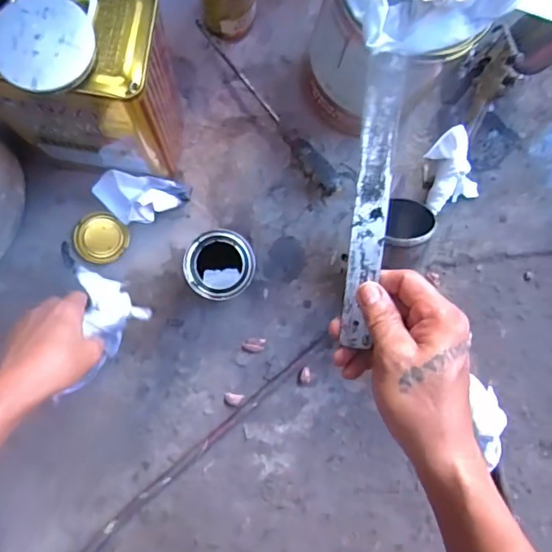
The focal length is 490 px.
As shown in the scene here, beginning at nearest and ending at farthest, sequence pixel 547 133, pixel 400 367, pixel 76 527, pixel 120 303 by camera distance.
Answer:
pixel 400 367 → pixel 120 303 → pixel 76 527 → pixel 547 133

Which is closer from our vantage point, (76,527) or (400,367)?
(400,367)

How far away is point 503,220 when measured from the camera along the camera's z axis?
0.672 m

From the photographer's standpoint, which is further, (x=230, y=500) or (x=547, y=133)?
(x=547, y=133)

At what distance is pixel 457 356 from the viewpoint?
1.007 ft

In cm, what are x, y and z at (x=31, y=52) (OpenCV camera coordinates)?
(-18.5, -16.9, 36.8)

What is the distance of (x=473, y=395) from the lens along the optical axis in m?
0.647

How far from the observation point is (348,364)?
369 millimetres

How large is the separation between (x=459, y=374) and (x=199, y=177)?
442mm

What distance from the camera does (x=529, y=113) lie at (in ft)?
2.256

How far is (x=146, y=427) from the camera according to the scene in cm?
61.7

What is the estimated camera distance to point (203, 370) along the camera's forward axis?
2.043 ft

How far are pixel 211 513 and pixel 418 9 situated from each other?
1.994 ft

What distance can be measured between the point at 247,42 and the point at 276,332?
39.7 cm

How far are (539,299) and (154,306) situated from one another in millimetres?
519

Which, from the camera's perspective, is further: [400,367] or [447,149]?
[447,149]

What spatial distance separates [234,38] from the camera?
2.120ft

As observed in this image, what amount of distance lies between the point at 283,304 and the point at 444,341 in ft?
1.099

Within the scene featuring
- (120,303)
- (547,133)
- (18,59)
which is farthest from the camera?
(547,133)

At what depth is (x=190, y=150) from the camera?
0.641 metres

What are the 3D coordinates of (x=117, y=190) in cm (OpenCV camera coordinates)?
(-19.3, -10.4, 59.3)

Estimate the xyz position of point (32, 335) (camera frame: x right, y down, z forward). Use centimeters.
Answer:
(-22.2, 5.5, 44.4)

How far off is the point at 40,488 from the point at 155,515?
145 mm
